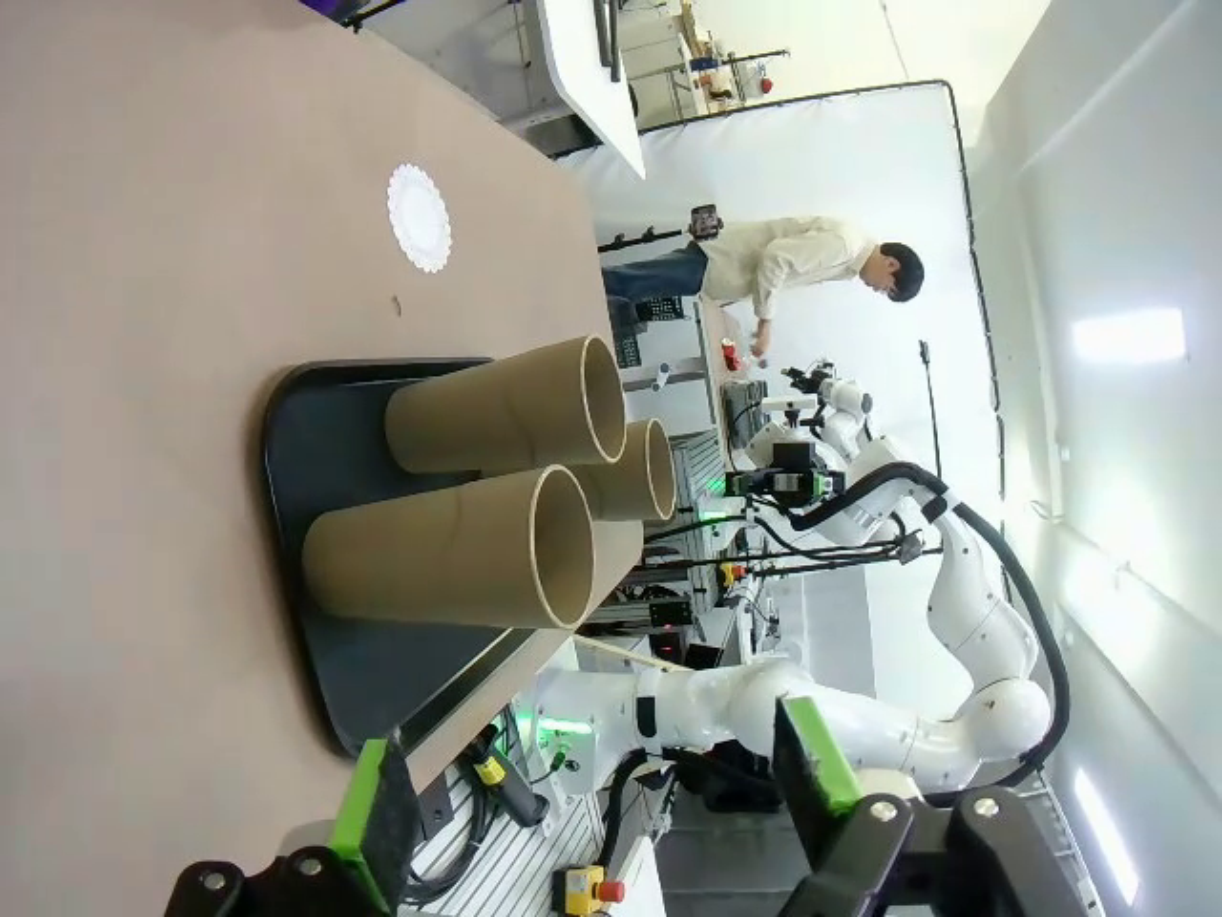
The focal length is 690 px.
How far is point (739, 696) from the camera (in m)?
0.848
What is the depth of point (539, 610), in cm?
33.1
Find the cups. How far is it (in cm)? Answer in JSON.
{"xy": [466, 419], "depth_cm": 44.5}
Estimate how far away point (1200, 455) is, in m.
1.969
